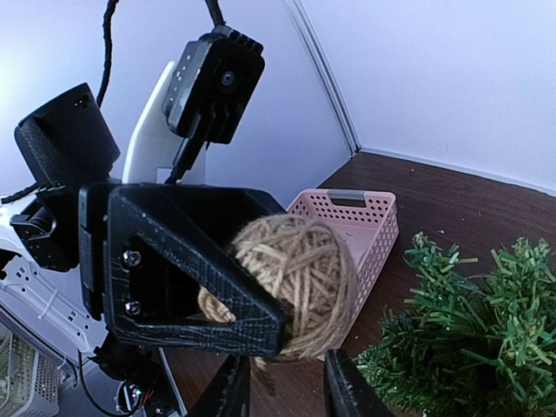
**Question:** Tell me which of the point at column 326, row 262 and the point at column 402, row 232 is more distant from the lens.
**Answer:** The point at column 402, row 232

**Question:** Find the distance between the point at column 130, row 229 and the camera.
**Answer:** 0.096 m

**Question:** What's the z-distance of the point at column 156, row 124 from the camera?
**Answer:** 0.132 m

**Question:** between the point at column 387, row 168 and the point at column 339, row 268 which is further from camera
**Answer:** The point at column 387, row 168

